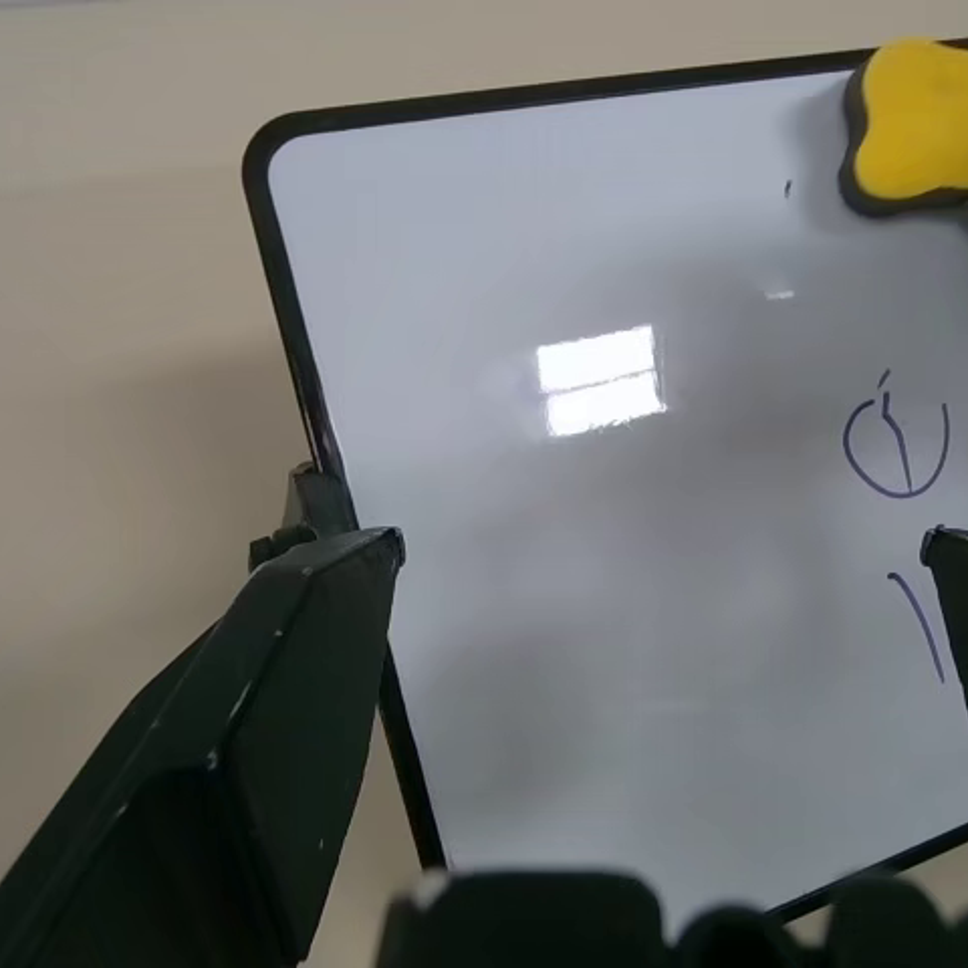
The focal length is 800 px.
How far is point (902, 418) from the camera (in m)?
0.198
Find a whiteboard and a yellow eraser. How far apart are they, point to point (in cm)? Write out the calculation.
Whiteboard: at (650, 392), depth ~ 17.8 cm
Yellow eraser: at (950, 122), depth ~ 17.8 cm
Offset in the image plane ~ 9.2 cm
Depth offset = 17.8 - 17.8 = 0.0 cm
Distance = sqrt(offset in the image plane**2 + depth offset**2) = sqrt(9.2**2 + 0.0**2) = 9.2 cm
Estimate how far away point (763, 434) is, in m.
0.187
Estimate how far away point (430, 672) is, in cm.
16.2
